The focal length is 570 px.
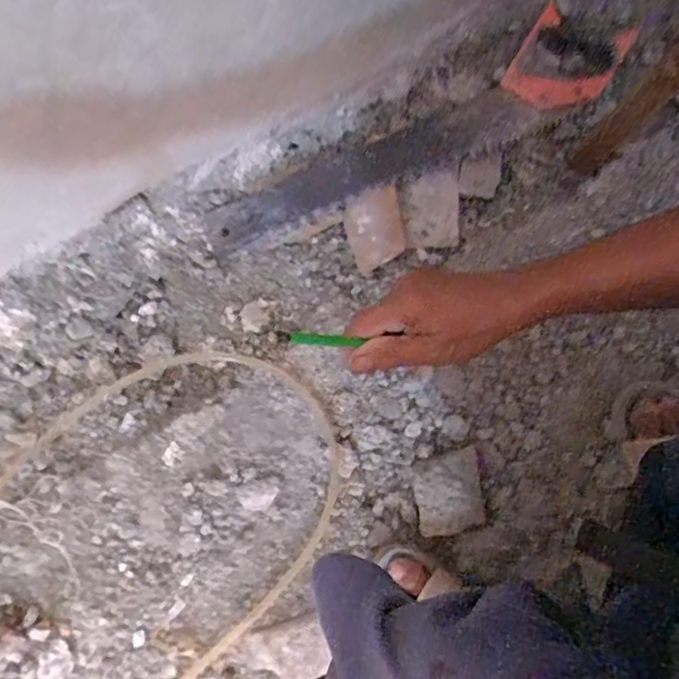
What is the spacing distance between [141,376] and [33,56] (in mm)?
366

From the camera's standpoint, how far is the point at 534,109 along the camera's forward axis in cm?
69.3

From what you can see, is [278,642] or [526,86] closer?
[278,642]

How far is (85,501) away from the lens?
62.4 centimetres

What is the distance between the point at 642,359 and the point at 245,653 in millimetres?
557

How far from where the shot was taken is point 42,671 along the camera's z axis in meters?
0.602

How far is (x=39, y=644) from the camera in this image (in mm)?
616

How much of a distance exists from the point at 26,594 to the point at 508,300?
59.3cm

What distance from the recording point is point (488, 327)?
391 mm

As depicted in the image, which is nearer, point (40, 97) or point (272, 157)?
point (40, 97)

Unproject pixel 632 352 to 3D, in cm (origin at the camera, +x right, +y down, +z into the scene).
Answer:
(34.1, 1.6, 66.5)

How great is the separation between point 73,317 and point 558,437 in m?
0.594

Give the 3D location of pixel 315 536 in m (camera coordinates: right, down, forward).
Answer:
(-0.027, 0.226, 0.655)

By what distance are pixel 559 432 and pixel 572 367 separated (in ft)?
0.257

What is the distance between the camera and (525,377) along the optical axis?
688 mm

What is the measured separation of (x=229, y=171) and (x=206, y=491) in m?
0.373

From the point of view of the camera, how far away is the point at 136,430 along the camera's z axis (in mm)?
657

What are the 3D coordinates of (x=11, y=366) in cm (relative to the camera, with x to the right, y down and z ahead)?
(-37.9, 3.2, 66.2)

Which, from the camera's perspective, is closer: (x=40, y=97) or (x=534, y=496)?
(x=40, y=97)

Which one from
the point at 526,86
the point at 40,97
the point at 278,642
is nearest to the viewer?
the point at 40,97

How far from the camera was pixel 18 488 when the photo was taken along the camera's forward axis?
2.076 feet

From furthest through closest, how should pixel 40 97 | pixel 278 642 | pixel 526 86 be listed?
pixel 526 86 > pixel 278 642 > pixel 40 97

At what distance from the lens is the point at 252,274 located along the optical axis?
27.71 inches
